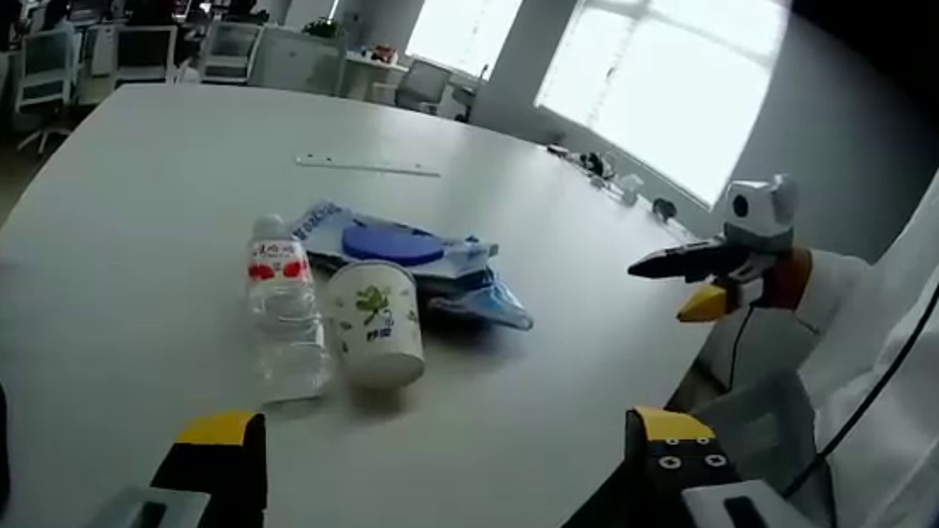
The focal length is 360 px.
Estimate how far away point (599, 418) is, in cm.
30.1
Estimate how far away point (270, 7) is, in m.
4.377
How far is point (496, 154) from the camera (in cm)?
110.7
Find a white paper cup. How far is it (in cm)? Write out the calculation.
Position in the image: (372, 292)
Edges: (368, 260), (382, 389)
Size in the image = sqrt((382 - 368)^2 + (389 - 260)^2) = 130 px
True size: about 9.6 cm
Distance from the camera = focal length * true size / size in the image = 360 * 9.6 / 130 = 26.6 cm
